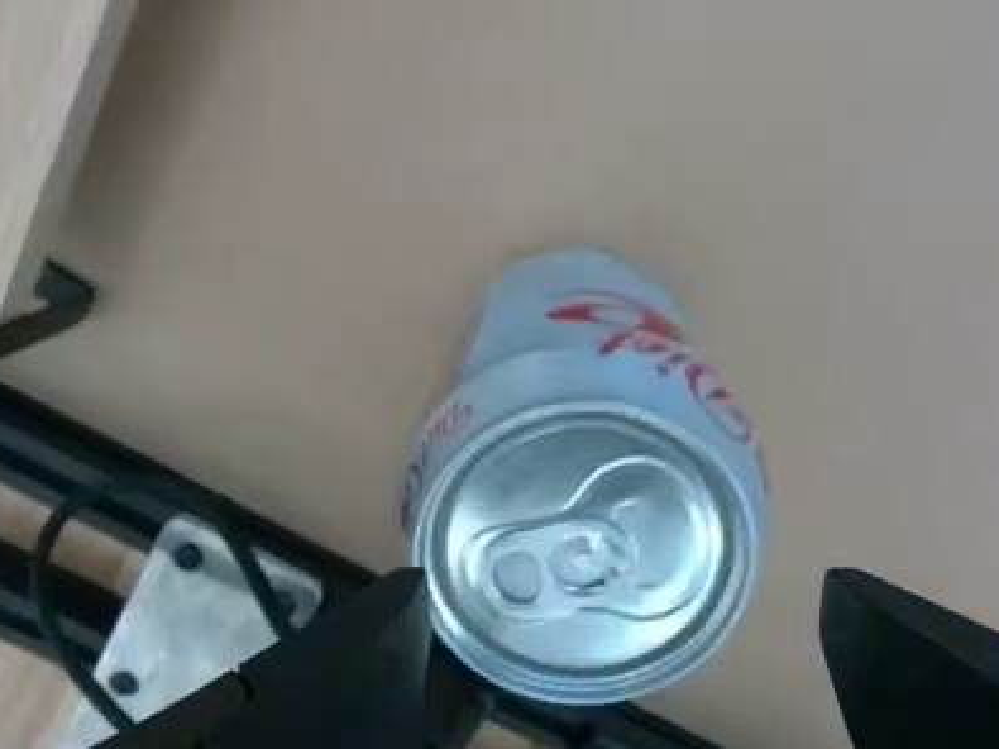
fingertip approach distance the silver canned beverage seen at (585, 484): 0.5 centimeters.
